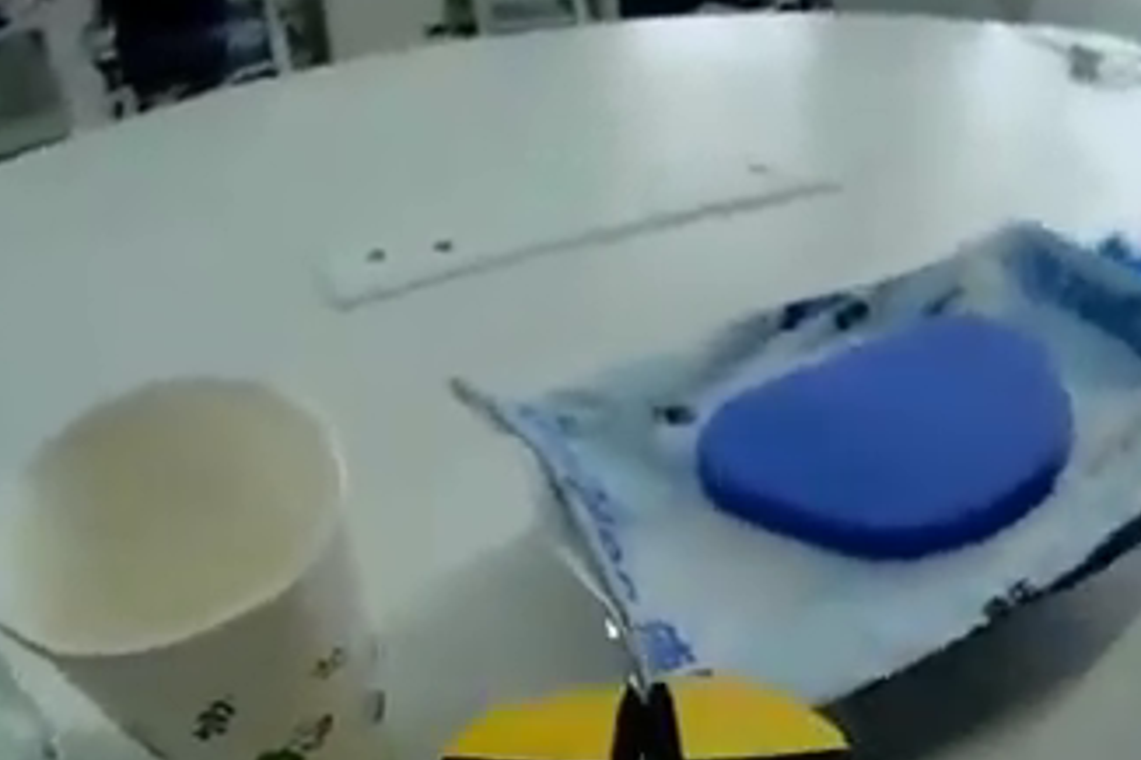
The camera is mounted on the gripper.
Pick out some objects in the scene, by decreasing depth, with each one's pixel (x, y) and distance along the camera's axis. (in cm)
white power strip: [393, 260]; 34.5 cm
blue oval object: [932, 436]; 17.1 cm

